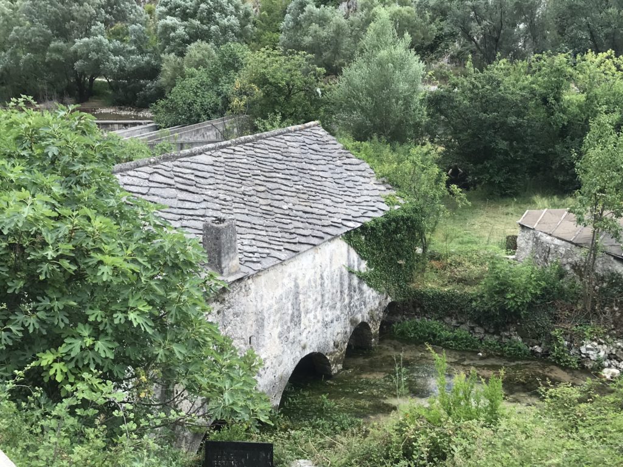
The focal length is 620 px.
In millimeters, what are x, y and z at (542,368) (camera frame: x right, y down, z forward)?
(5326, 3101, 14242)

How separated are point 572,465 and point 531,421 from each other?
1.44m

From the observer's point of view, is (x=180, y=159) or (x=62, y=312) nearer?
(x=62, y=312)

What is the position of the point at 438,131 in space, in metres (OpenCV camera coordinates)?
(5.37, -4.32, 26.09)

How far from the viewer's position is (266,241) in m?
11.9

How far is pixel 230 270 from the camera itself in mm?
10492

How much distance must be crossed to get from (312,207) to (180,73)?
25.5 m

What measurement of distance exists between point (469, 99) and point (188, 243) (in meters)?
20.3

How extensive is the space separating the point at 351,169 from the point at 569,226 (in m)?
5.81

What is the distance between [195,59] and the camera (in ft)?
116

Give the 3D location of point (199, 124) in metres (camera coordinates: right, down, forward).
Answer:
(-5.08, -4.95, 28.03)

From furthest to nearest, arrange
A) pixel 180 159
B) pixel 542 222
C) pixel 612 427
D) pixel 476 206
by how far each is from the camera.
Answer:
pixel 476 206, pixel 542 222, pixel 180 159, pixel 612 427

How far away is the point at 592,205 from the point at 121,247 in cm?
1102

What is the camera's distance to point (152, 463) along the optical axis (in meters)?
5.67

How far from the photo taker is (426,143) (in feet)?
79.2

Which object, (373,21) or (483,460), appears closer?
(483,460)

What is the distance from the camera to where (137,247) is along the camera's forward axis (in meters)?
6.76

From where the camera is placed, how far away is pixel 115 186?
7.37 m

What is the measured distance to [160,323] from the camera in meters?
6.94

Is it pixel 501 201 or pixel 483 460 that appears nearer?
pixel 483 460

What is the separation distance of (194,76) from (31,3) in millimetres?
15855

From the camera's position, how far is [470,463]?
722cm

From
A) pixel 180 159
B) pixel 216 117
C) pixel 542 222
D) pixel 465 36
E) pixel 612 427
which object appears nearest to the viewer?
pixel 612 427
